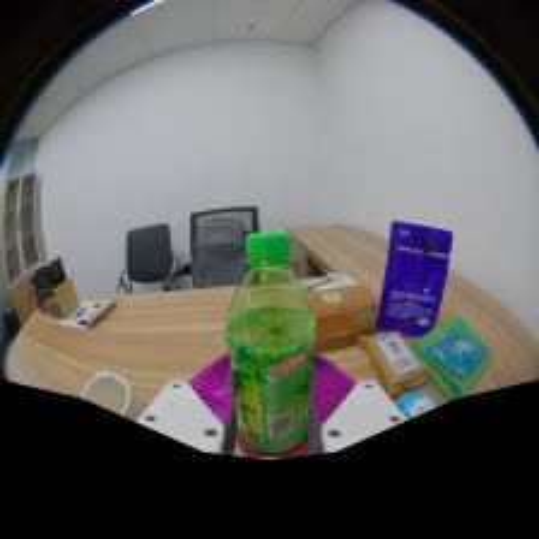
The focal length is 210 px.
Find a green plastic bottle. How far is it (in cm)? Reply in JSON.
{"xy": [270, 338], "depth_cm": 9.3}
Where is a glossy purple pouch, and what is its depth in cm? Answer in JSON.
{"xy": [415, 275], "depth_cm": 29.1}
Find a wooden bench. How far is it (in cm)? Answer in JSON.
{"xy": [145, 326], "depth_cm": 37.7}
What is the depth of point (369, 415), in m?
0.063
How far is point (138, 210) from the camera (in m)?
1.333
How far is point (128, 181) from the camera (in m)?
1.238
